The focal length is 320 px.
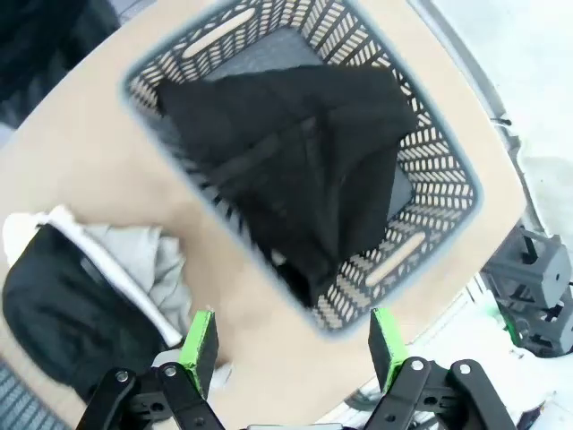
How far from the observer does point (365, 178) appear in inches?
10.56

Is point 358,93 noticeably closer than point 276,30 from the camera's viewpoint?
Yes

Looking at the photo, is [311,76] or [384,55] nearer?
[311,76]

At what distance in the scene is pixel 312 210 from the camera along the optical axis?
10.56 inches

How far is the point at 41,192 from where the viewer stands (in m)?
0.327

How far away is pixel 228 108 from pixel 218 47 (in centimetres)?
12.1

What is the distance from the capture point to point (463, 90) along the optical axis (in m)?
0.415

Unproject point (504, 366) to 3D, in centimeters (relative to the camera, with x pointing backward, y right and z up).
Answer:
(-45.7, 41.0, -28.2)

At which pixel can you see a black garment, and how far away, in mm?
(304,171), 249 mm

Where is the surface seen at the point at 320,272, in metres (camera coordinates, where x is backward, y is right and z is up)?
(-0.293, 0.032, -0.052)

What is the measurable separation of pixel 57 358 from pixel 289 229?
1.048 ft

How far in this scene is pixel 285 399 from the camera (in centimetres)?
41.5

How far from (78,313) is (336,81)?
1.058 ft

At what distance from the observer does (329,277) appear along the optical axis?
0.306 metres

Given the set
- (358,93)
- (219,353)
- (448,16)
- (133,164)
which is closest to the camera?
(358,93)

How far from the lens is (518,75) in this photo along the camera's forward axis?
1119 millimetres

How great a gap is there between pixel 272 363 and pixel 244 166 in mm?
288

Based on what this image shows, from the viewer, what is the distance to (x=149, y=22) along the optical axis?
32.9 centimetres

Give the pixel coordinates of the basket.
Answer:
[430,152]
